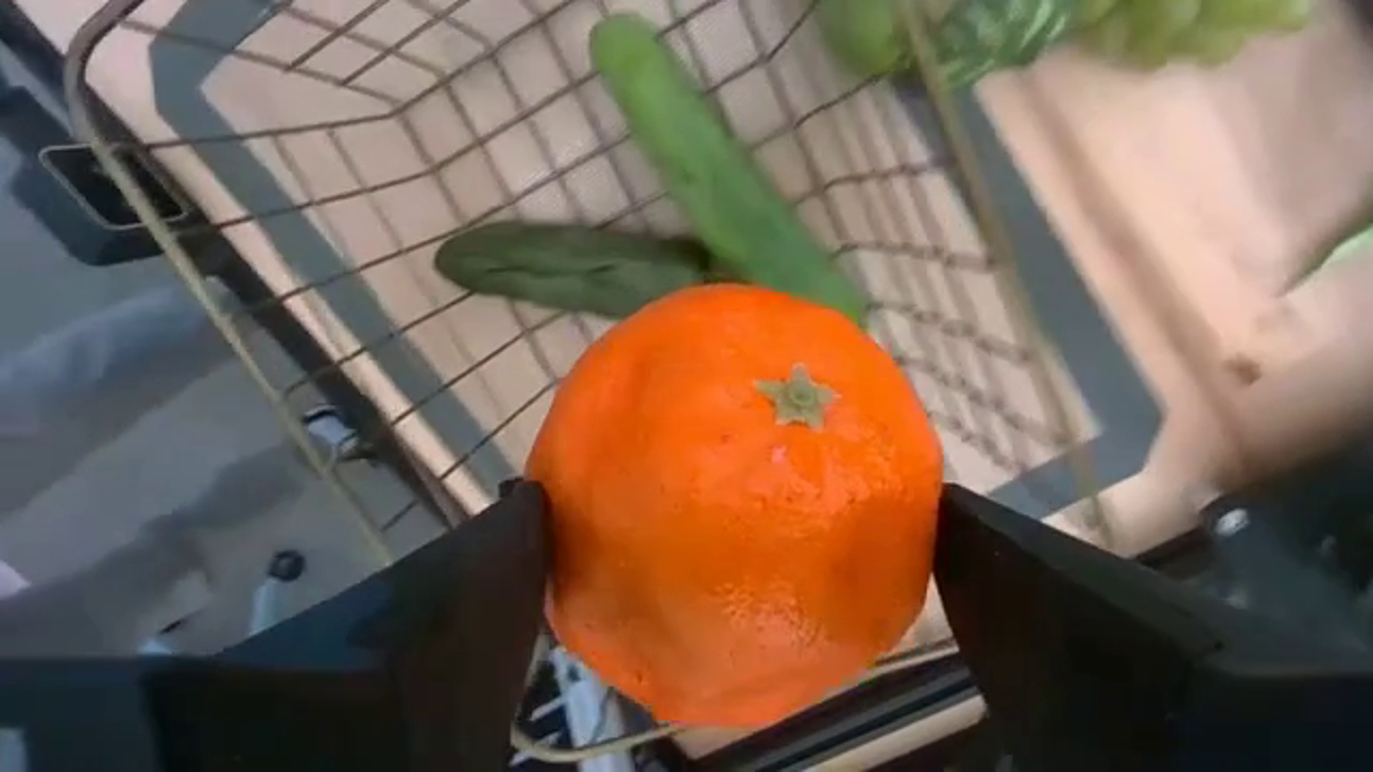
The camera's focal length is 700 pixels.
### 1 inch: is the orange fruit near (741, 483) wider than that? (yes/no)
Yes

